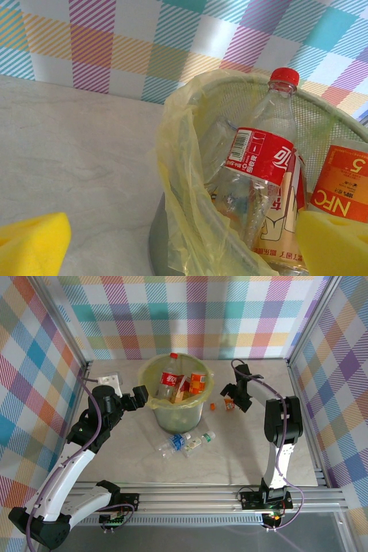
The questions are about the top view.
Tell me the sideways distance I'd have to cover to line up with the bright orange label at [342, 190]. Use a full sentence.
Relative to the jaws, the side-to-side position of the bright orange label at [342, 190] is 17.5 cm right.
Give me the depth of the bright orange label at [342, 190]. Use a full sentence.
The depth of the bright orange label at [342, 190] is 24.3 cm.
